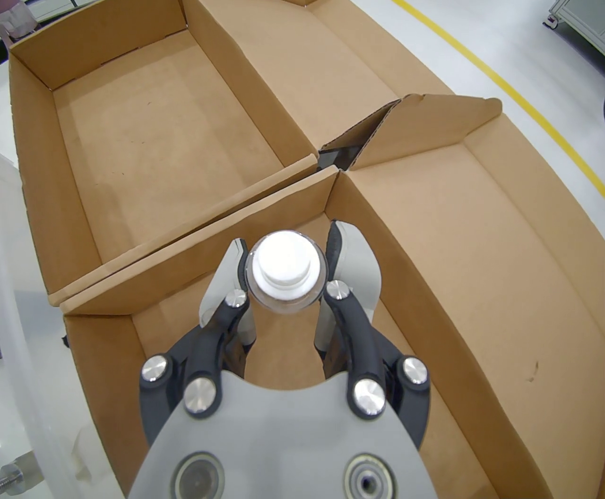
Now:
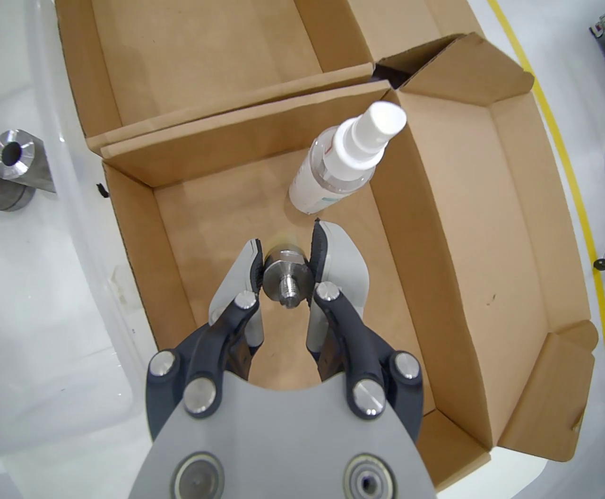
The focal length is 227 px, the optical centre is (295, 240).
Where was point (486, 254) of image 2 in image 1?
[510, 315]
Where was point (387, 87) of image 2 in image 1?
[336, 171]
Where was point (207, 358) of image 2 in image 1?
on the gripper
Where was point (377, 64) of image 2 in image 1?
[321, 151]
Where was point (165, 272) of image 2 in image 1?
hidden
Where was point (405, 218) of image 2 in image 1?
[399, 294]
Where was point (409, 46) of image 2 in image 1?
[355, 118]
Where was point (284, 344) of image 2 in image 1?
hidden
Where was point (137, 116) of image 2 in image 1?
[112, 246]
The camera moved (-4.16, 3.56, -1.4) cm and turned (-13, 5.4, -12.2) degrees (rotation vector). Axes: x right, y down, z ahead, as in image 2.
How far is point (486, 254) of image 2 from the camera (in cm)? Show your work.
Same point in image 1: (510, 315)
Lens distortion: too large to triangulate
Depth by eye ≈ 19.7 cm
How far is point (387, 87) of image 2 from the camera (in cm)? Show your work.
Same point in image 1: (336, 171)
Lens distortion: too large to triangulate
Depth by eye ≈ 16.4 cm
